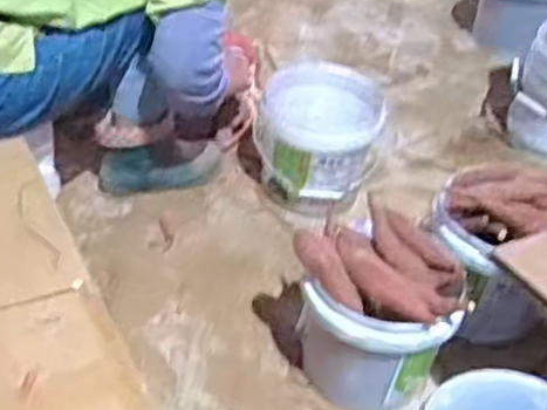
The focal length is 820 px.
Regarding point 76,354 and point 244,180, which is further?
point 244,180

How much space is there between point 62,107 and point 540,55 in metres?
0.965

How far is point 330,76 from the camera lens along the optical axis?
59.73 inches

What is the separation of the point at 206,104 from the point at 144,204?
25.0 cm

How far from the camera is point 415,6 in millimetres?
2262

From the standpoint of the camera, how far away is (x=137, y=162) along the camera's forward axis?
143.7 centimetres

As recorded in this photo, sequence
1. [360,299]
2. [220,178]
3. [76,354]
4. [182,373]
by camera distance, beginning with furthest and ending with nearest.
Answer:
[220,178] → [182,373] → [360,299] → [76,354]

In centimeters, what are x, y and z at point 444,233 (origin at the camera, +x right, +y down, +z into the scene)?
(24.8, 4.3, 121.0)

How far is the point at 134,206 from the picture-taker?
1.463 meters

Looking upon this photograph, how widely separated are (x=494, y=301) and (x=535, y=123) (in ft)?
1.924

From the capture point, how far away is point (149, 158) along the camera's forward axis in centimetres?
143.9

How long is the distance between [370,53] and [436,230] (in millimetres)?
885

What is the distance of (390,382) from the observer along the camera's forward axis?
3.644ft

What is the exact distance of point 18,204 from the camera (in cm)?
93.1

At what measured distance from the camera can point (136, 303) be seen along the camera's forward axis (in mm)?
1266

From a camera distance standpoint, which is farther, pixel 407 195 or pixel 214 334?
pixel 407 195

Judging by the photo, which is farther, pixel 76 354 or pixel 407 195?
pixel 407 195

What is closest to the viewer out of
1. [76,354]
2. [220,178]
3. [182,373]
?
[76,354]

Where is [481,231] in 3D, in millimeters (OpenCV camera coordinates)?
(290, 38, 1161)

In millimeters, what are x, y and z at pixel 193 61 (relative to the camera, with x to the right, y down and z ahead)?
(-118, -210, 1215)

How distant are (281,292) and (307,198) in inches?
7.31

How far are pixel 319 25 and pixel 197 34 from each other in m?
0.958

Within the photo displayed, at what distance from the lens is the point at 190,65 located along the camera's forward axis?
3.991ft
